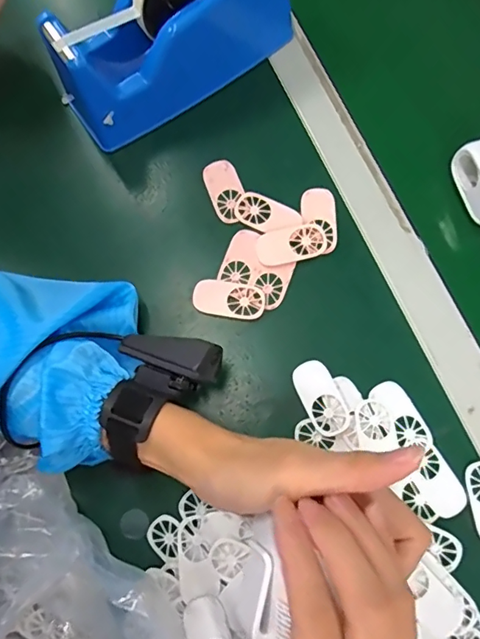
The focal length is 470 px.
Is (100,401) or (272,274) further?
(272,274)

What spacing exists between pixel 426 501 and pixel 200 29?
1.293ft

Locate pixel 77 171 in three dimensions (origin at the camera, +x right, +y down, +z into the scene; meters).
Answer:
(-0.151, -0.137, 0.440)

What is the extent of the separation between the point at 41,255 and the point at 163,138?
16.6 centimetres

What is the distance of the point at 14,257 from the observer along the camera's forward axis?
0.464 metres

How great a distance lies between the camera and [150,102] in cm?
39.6

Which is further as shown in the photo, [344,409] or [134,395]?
[344,409]

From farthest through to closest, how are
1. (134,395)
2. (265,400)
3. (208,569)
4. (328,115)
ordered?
(328,115), (265,400), (208,569), (134,395)

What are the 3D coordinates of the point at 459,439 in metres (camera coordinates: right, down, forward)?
(0.165, 0.091, 0.357)

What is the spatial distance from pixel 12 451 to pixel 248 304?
0.750ft

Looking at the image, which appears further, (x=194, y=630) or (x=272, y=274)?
(x=272, y=274)

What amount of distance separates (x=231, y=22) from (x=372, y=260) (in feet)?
0.726

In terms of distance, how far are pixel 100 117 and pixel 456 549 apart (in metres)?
0.421

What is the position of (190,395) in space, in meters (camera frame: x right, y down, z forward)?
(-0.040, 0.062, 0.384)

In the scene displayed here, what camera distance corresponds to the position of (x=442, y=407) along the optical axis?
36.3 centimetres

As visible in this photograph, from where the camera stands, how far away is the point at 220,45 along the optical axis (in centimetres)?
38.9

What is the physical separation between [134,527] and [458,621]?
236 mm

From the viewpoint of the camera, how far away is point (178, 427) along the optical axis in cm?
28.9

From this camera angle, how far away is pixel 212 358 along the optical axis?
12.55 inches

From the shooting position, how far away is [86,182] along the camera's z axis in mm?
445

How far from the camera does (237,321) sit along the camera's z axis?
15.16 inches

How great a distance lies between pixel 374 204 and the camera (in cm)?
40.4

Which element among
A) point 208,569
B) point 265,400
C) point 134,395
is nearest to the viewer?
point 134,395
